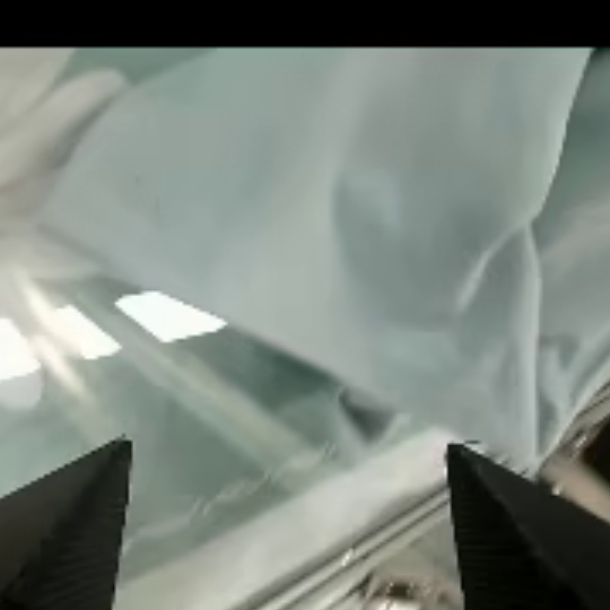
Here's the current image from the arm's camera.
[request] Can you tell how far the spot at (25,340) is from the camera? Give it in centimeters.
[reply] 19.7
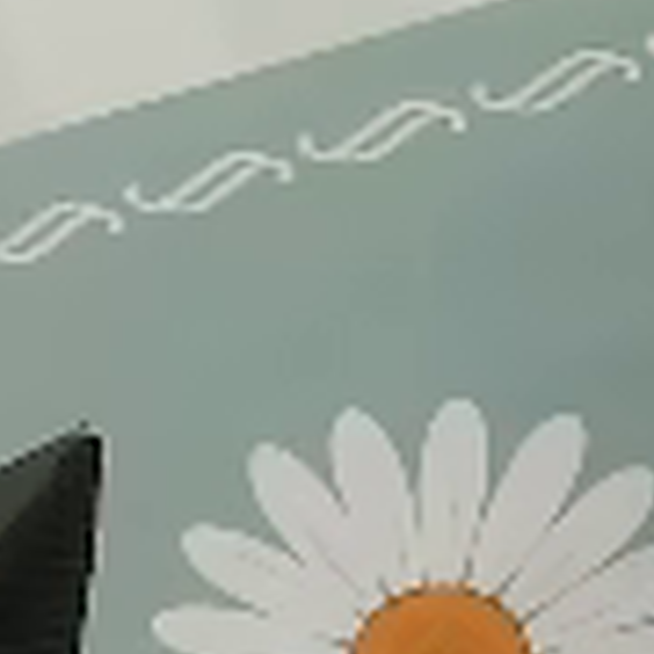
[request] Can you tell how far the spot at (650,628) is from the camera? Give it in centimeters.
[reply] 36.1
